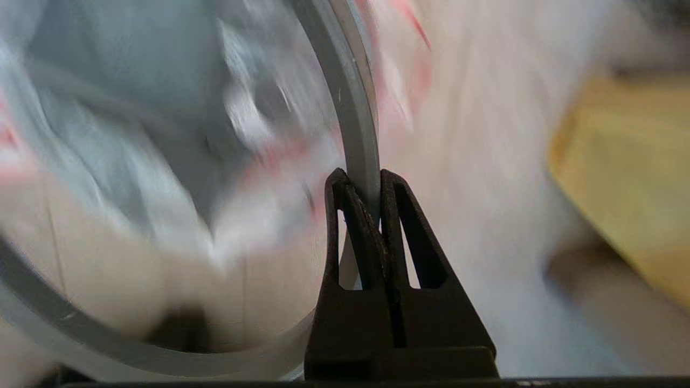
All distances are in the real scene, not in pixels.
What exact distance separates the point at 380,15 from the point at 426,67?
92 millimetres

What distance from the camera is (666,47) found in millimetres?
474

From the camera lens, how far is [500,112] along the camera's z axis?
1.649 ft

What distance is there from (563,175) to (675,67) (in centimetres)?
22.1

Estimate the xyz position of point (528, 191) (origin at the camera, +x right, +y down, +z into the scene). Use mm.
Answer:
(294, -10, 550)

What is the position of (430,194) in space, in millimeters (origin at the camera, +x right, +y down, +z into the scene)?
(135, -4, 547)

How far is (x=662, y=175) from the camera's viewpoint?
383mm

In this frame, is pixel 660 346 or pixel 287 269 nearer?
pixel 660 346

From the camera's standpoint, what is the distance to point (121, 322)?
1.985 feet

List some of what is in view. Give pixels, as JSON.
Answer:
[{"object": "dark grey hoop", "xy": [356, 108]}]

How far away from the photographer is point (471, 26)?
1.503 ft

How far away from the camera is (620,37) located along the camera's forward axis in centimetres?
46.7

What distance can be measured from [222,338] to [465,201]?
19.40 inches

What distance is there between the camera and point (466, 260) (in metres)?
0.591

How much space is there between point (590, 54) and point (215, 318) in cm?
72.6

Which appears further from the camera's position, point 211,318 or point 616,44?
point 211,318

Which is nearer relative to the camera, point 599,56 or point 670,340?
point 670,340

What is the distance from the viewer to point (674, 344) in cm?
39.0
